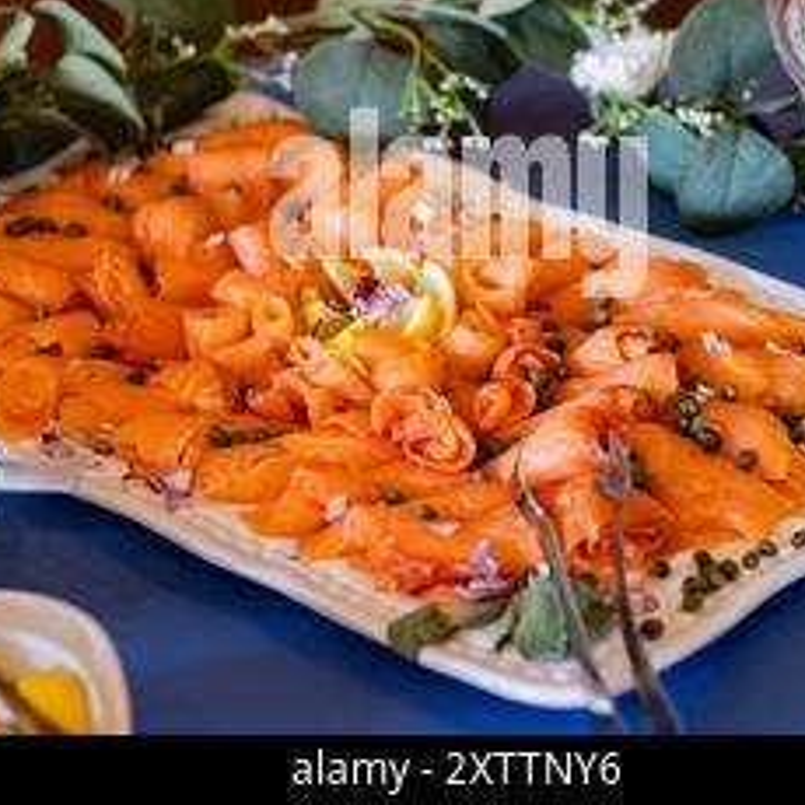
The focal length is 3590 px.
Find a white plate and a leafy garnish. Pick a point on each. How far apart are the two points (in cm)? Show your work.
White plate: at (470, 652), depth ≈ 142.8 cm
Leafy garnish: at (512, 617), depth ≈ 143.3 cm
Offset in the image plane ≈ 2.2 cm
Depth offset = 143.3 − 142.8 = 0.5 cm
Distance = √(offset in the image plane² + depth offset²) = √(2.2² + 0.5²) = 2.3 cm
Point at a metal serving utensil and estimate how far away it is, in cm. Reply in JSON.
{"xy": [624, 603], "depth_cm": 140.9}
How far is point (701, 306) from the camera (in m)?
1.656
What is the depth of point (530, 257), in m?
1.699
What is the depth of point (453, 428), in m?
1.541
